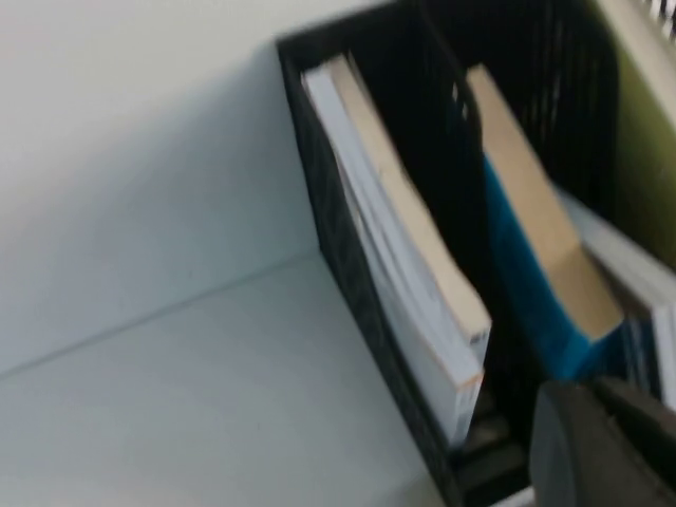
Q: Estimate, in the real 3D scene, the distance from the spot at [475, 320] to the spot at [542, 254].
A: 2.8 in
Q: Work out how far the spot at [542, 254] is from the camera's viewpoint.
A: 13.6 in
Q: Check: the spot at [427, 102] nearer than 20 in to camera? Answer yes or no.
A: yes
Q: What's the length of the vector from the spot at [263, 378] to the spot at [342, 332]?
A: 3.2 in
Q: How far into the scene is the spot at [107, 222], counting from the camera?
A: 18.4 in
